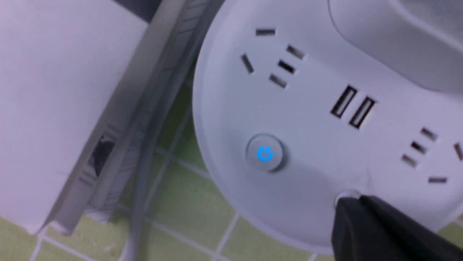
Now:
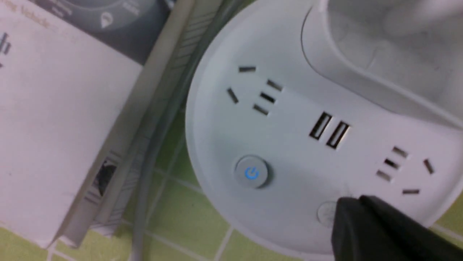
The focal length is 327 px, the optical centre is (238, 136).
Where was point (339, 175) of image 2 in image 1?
[361, 157]
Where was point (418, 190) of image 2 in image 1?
[445, 179]
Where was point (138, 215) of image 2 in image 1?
[136, 199]
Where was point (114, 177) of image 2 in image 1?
[111, 155]
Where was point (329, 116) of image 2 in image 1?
[354, 90]
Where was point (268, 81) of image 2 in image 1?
[288, 47]
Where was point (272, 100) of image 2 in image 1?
[292, 70]
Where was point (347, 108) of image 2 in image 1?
[374, 81]
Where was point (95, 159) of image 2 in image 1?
[91, 132]
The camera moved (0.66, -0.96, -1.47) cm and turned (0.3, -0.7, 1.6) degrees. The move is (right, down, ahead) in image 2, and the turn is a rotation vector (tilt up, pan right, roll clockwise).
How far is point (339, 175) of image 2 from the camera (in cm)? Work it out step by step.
In image 1: (361, 157)
Lens distortion: small
With the camera's turn undone = (361, 157) rotated by (-0.3, 0.7, -1.6) degrees = (366, 155)
Parallax in x = 366 - 339 = 27 px
Pixels from centre = 366 - 238 = 128 px
Depth = (focal length * move right - pixels from centre * move ahead) / parallax = (327 * 0.66 - 128 * (-1.47)) / 27 = (215.82 - (-188.16)) / 27 = 403.98 / 27 = 15.0 cm
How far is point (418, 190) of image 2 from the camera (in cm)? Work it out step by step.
In image 1: (445, 179)
Lens distortion: small
With the camera's turn undone = (445, 179) rotated by (-0.3, 0.7, -1.6) degrees = (452, 175)
Parallax in x = 452 - 418 = 34 px
Pixels from centre = 452 - 238 = 214 px
Depth = (focal length * move right - pixels from centre * move ahead) / parallax = (327 * 0.66 - 214 * (-1.47)) / 34 = (215.82 - (-314.58)) / 34 = 530.4 / 34 = 15.6 cm
